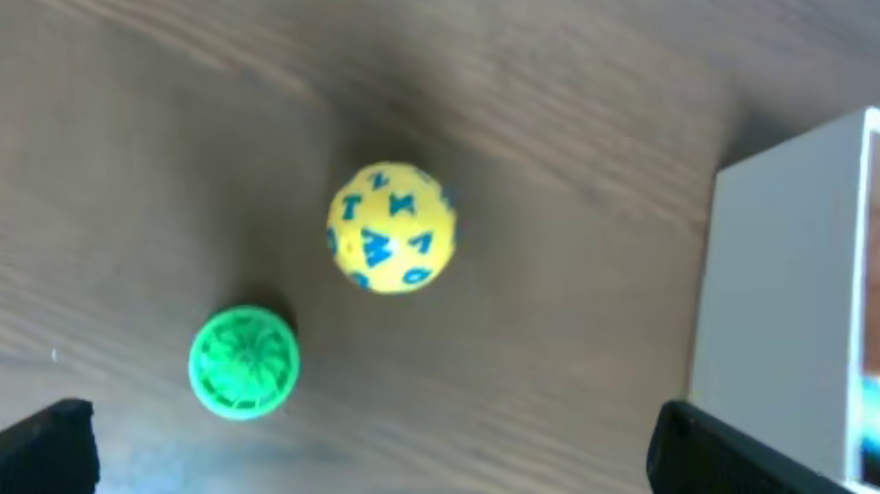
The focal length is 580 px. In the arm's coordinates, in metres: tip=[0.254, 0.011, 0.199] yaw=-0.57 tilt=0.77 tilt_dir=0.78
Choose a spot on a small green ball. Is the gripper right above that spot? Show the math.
Small green ball: at (243, 362)
Going straight down, the gripper lands at: (279, 409)
Offset right in the picture ≈ -0.017 m
Offset up in the picture ≈ 0.021 m
Picture right, in the arm's axes = (cos(yaw), sin(yaw)) = (cos(-0.57), sin(-0.57)) = (0.842, -0.540)
Picture up, in the arm's axes = (-sin(yaw), cos(yaw)) = (0.540, 0.842)
Move = offset right · picture right + offset up · picture up = -0.017 · (0.842, -0.540) + 0.021 · (0.540, 0.842) = (-0.003, 0.027) m
Target = tip + move = (0.254, 0.011) + (-0.003, 0.027) = (0.251, 0.038) m
Distance to move = √((-0.003)² + 0.027²) = 0.027 m
Lined up (within 0.02 m)? 0.027 ≥ 0.02, so no
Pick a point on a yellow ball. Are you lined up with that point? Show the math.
Yellow ball: at (390, 227)
Going straight down, the gripper lands at: (279, 409)
Offset right in the picture ≈ 0.044 m
Offset up in the picture ≈ 0.080 m
Picture right, in the arm's axes = (cos(yaw), sin(yaw)) = (cos(-0.57), sin(-0.57)) = (0.842, -0.540)
Picture up, in the arm's axes = (-sin(yaw), cos(yaw)) = (0.540, 0.842)
Move = offset right · picture right + offset up · picture up = 0.044 · (0.842, -0.540) + 0.080 · (0.540, 0.842) = (0.080, 0.044) m
Target = tip + move = (0.254, 0.011) + (0.080, 0.044) = (0.334, 0.055) m
Distance to move = √(0.080² + 0.044²) = 0.091 m
Lined up (within 0.02 m)? 0.091 ≥ 0.02, so no
